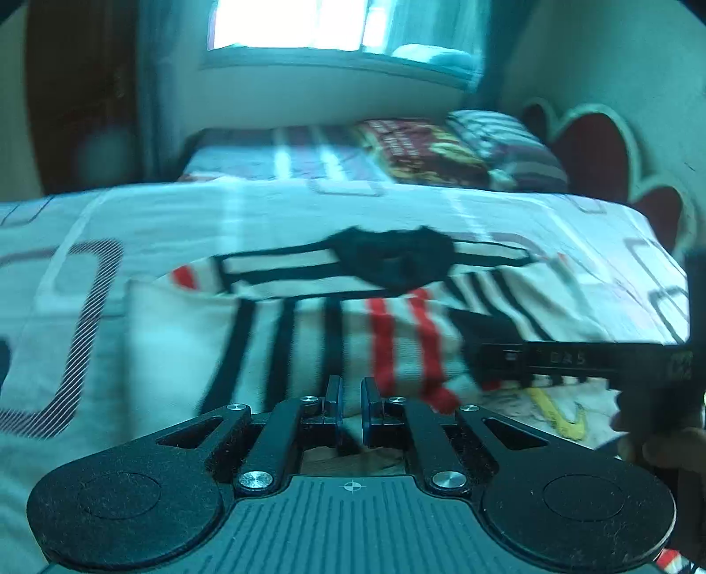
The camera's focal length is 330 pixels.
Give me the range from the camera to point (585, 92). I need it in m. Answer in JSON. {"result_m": 1.263}
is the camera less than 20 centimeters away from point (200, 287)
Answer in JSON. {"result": false}
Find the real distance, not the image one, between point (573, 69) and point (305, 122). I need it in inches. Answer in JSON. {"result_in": 67.0}
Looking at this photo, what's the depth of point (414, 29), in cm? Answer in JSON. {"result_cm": 229.6}
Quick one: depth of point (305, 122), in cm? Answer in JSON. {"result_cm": 165.7}
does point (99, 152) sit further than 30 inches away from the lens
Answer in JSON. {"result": true}
